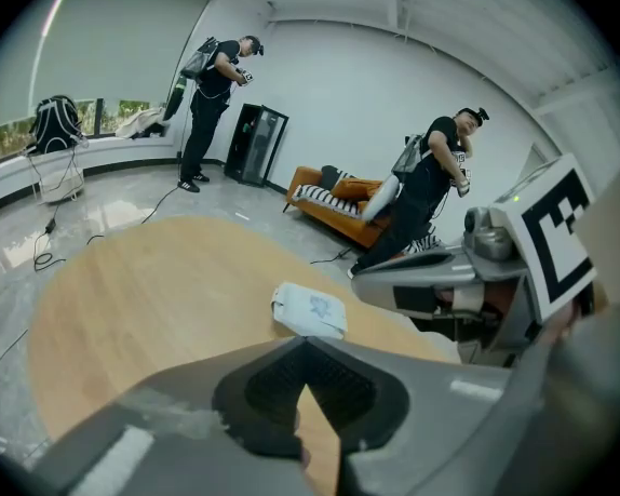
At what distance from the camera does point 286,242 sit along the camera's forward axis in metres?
1.286

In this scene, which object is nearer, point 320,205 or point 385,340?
point 385,340

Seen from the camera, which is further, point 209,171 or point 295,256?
point 209,171

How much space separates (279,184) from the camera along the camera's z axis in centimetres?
231.1

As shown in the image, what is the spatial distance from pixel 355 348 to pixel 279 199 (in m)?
2.147

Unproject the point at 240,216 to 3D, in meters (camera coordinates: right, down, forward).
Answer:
(-0.600, -0.276, 1.327)

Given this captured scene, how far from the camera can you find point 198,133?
119.4 centimetres

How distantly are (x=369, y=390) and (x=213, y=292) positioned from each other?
0.232 m

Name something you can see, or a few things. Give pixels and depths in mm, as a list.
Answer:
- orange sofa [317,182]: 1872 mm
- black cabinet [255,145]: 1843 mm

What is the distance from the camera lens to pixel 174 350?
0.128 m

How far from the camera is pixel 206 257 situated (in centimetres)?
26.1

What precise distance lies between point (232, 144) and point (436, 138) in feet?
7.597

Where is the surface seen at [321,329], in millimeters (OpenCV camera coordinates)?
(16, 112, 210)

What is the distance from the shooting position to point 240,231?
0.368 metres

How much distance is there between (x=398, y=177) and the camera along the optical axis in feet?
3.500

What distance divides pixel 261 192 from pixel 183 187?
96.4 cm

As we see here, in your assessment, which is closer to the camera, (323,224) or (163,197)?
(163,197)

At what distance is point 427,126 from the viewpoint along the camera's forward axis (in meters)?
1.382
